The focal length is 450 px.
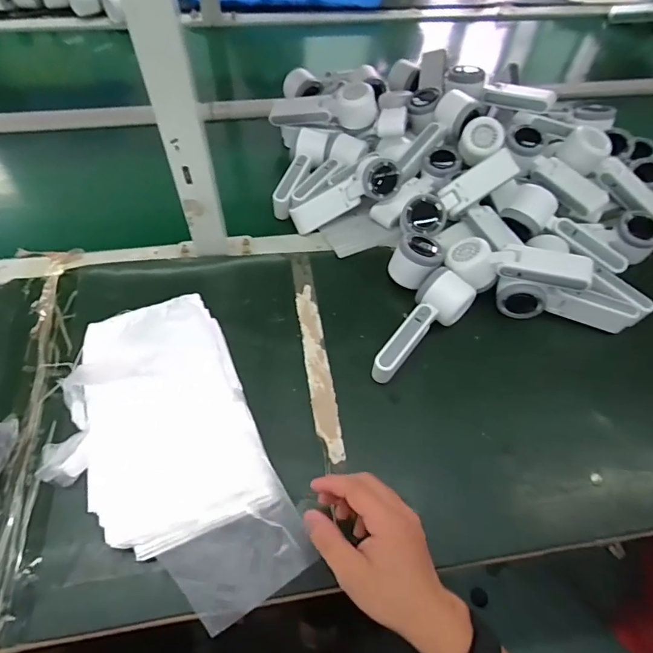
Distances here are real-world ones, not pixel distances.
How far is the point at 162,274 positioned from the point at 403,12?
846 mm

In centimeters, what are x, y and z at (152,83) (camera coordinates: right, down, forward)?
(-15.9, -22.2, 41.1)

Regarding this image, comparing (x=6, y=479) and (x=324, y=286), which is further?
(x=324, y=286)

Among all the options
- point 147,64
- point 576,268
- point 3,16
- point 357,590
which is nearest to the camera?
point 357,590

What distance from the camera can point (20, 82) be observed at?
1.451 metres

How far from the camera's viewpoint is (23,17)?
93.6cm

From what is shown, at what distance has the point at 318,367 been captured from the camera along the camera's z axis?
1.741 feet

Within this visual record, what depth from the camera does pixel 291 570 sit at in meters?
0.385

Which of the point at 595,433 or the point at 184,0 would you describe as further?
the point at 184,0

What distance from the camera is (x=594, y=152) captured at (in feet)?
2.084

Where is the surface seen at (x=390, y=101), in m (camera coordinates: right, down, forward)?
(0.105, -0.368, 0.737)

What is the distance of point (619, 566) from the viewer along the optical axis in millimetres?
1118

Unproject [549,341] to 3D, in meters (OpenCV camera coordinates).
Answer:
(0.278, 0.019, 0.562)

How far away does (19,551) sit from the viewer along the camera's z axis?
416 millimetres

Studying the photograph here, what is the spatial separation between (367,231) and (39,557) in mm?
532

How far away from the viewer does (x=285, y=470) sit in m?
0.469

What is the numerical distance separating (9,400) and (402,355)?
43.9cm

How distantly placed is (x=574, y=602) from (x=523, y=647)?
0.172 metres

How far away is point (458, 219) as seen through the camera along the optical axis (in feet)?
2.114

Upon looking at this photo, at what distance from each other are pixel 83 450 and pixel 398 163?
56.2 cm

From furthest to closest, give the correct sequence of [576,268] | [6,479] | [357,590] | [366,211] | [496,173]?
1. [366,211]
2. [496,173]
3. [576,268]
4. [6,479]
5. [357,590]

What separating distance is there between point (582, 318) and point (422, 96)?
424 millimetres

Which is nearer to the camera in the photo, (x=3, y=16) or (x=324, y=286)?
(x=324, y=286)
